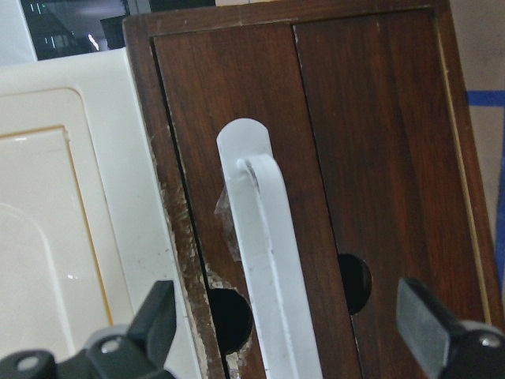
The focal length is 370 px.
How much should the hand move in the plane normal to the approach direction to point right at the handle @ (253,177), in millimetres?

left 15 mm; up 40 mm

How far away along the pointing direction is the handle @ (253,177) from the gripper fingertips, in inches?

1.0 in

